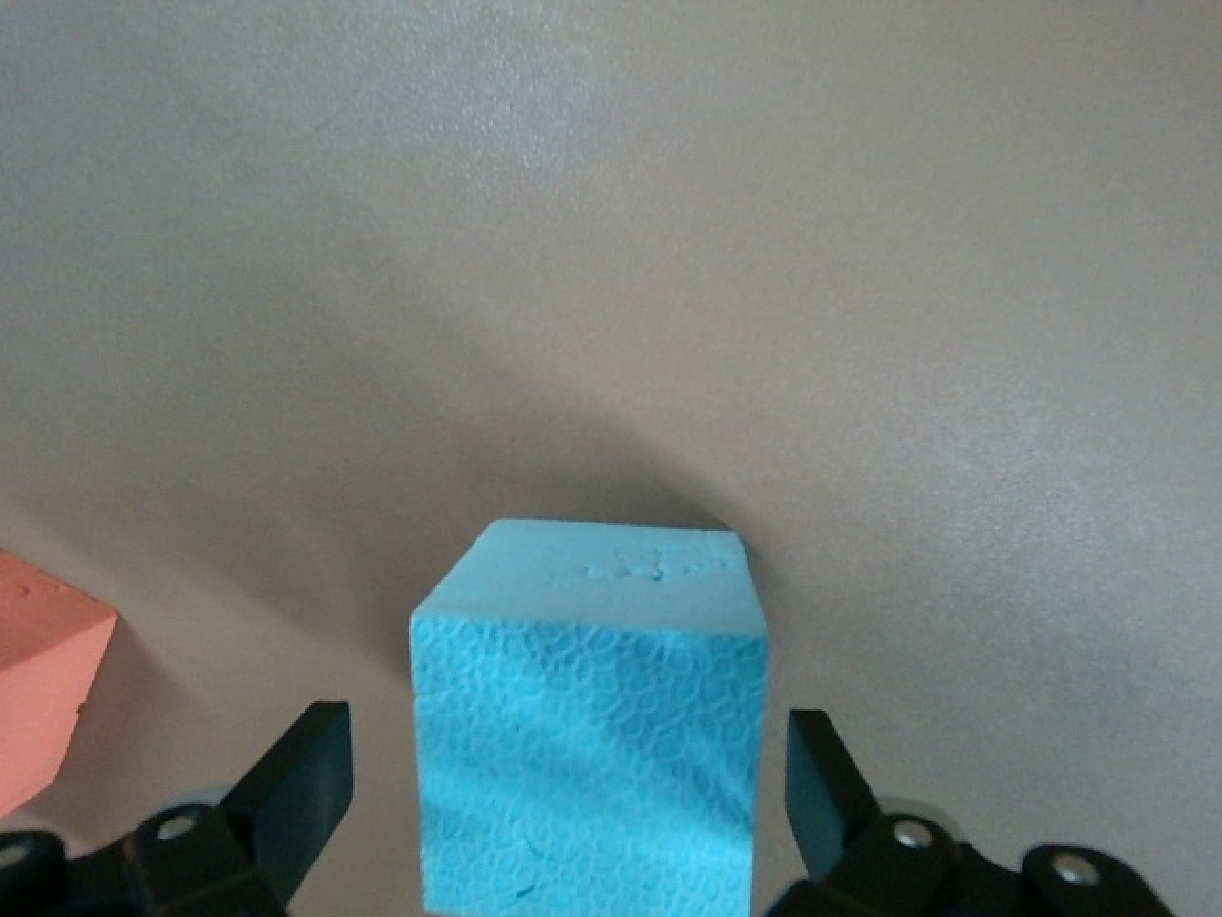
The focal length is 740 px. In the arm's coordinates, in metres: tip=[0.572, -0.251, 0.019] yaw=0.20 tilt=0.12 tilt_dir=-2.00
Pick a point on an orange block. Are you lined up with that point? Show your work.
Orange block: pixel (58, 629)
Where the gripper would land: (570, 746)
Gap right in the image ≈ -0.128 m
Gap up in the image ≈ 0.022 m
Image right, in the arm's axes = (cos(yaw), sin(yaw)) = (cos(0.20), sin(0.20)) = (0.980, 0.199)
Image up, in the arm's axes = (-sin(yaw), cos(yaw)) = (-0.199, 0.980)
Move = gap right * image right + gap up * image up = -0.128 * (0.980, 0.199) + 0.022 * (-0.199, 0.980) = (-0.130, -0.004) m
Target = tip + move = (0.572, -0.251) + (-0.130, -0.004) = (0.442, -0.255) m
Distance to move = sqrt((-0.130)^2 + (-0.004)^2) = 0.130 m
Lined up (within 0.02 m)? 0.130 >= 0.02, so no
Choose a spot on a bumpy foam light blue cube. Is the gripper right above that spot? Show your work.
Bumpy foam light blue cube: pixel (592, 658)
Where the gripper would land: (570, 746)
Gap right in the image ≈ 0.010 m
Gap up in the image ≈ 0.040 m
Image right, in the arm's axes = (cos(yaw), sin(yaw)) = (cos(0.20), sin(0.20)) = (0.980, 0.199)
Image up, in the arm's axes = (-sin(yaw), cos(yaw)) = (-0.199, 0.980)
Move = gap right * image right + gap up * image up = 0.010 * (0.980, 0.199) + 0.040 * (-0.199, 0.980) = (0.002, 0.041) m
Target = tip + move = (0.572, -0.251) + (0.002, 0.041) = (0.574, -0.210) m
Distance to move = sqrt(0.002^2 + 0.041^2) = 0.041 m
Lined up (within 0.02 m)? 0.041 >= 0.02, so no
